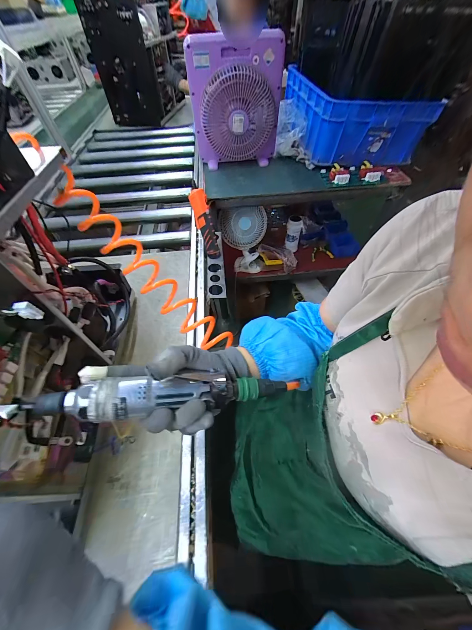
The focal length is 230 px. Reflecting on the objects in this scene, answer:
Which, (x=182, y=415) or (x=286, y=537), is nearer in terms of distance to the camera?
(x=182, y=415)

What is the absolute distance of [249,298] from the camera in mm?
1304

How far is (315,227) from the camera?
1272 mm

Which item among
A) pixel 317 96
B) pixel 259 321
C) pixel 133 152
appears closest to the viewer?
pixel 259 321

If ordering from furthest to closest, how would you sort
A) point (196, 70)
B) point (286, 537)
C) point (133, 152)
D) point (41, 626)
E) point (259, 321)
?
1. point (133, 152)
2. point (196, 70)
3. point (286, 537)
4. point (259, 321)
5. point (41, 626)

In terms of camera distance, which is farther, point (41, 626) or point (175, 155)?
point (175, 155)

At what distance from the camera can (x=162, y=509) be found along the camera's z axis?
1.180ft

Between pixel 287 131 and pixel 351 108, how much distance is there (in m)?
0.30

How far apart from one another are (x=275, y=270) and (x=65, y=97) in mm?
2115

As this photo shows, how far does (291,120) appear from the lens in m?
0.98

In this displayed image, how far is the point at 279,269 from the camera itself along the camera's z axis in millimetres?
1155

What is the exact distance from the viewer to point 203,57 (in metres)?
0.70

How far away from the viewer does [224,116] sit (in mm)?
811

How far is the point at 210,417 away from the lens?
234 millimetres

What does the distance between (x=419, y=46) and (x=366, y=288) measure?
3.187ft

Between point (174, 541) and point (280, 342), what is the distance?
12.87 inches

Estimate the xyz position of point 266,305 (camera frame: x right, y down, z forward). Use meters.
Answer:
(0.176, -0.053, 1.353)

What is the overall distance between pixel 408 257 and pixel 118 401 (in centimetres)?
30.1

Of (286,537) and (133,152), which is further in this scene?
(133,152)

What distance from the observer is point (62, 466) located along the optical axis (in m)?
0.38

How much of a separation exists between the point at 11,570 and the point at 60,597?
29 mm

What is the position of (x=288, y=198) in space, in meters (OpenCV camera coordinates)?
(0.198, -0.434, 0.877)

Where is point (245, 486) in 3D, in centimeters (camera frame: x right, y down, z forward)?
(1.8, 32.9, 45.1)
